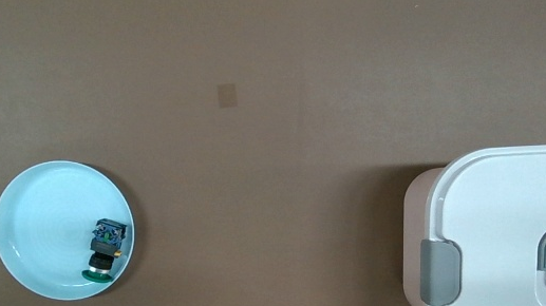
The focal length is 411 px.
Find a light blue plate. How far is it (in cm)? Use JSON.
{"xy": [33, 232], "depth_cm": 54.7}
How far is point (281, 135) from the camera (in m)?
0.533
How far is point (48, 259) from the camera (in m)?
0.551
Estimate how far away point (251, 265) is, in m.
0.553
